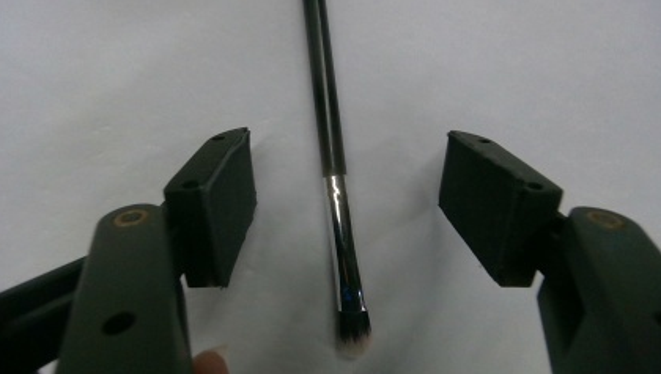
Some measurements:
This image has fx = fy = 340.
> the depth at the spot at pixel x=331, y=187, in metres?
about 0.108 metres
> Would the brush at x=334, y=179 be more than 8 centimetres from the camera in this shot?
yes
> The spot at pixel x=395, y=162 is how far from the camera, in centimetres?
about 11.1 centimetres
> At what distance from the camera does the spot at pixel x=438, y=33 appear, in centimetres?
about 11.6 centimetres
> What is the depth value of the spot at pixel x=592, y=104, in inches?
about 4.7 inches
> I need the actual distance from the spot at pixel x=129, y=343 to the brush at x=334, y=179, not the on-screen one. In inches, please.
about 2.9 inches
